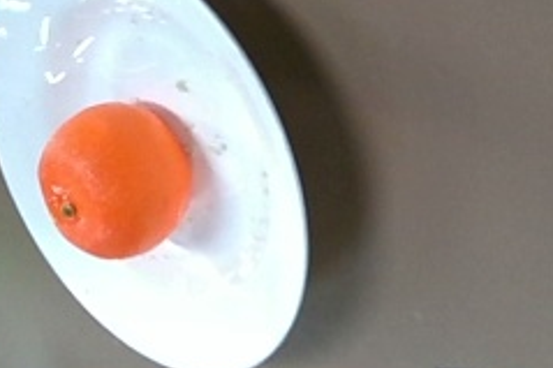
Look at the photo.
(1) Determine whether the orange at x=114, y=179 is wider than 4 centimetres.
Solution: Yes.
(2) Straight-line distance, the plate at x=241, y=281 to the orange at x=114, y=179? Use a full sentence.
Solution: The estimated distance from the orange at x=114, y=179 to the plate at x=241, y=281 is 7.7 centimetres.
